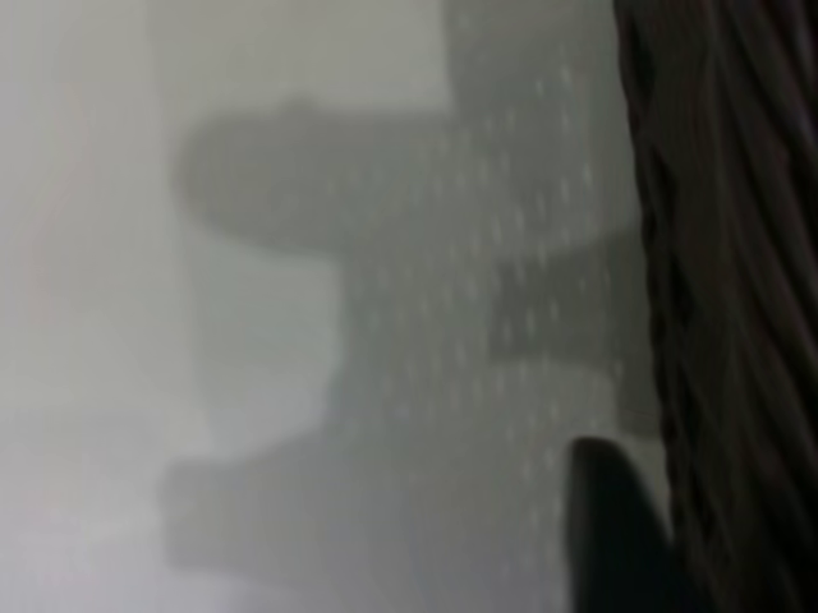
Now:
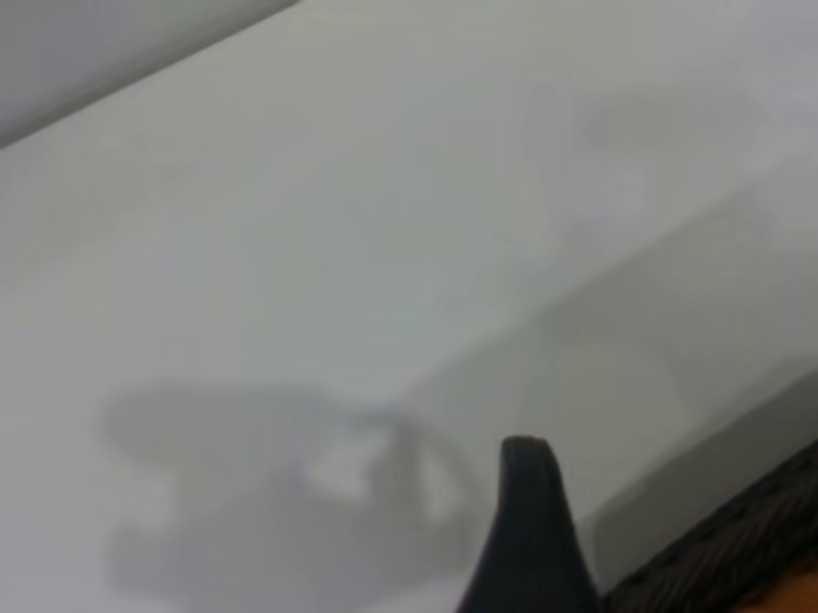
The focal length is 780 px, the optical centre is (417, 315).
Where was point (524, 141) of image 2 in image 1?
out of view
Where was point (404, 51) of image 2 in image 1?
out of view
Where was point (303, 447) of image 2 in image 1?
[357, 249]
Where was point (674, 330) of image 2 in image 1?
out of view
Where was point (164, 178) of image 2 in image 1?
out of view
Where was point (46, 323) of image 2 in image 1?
out of view
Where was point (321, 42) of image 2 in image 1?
out of view
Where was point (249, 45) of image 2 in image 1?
out of view
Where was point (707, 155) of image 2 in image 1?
out of view
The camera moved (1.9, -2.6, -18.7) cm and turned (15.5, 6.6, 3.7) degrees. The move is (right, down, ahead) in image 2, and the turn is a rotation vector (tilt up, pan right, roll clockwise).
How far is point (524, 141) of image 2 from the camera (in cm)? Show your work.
Match in image 1: out of view, so can't triangulate
Estimated depth ≈ 40.2 cm
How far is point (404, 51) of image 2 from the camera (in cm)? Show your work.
Match in image 1: out of view, so can't triangulate
Estimated depth ≈ 40.1 cm
